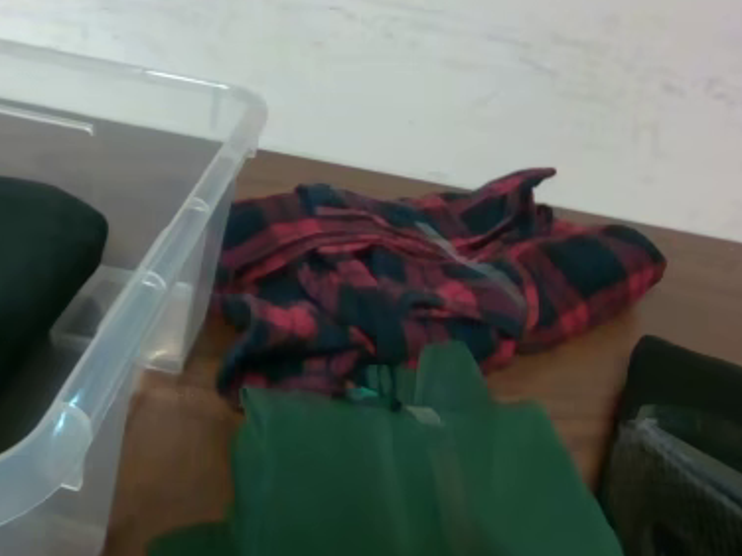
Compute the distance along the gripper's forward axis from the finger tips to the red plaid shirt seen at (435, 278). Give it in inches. about 10.3 inches
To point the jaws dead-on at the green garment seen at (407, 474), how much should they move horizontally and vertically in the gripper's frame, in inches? 1.6 inches to the right; 4.2 inches down
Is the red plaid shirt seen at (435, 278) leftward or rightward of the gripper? right
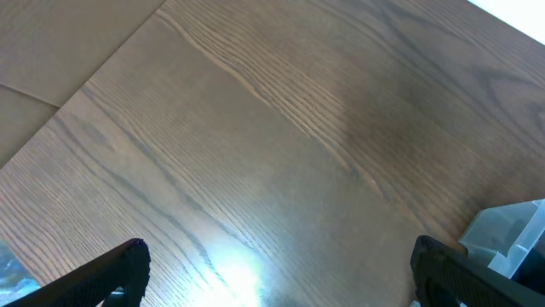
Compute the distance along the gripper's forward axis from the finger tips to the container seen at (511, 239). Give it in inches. about 5.6 inches
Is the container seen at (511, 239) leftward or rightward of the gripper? right
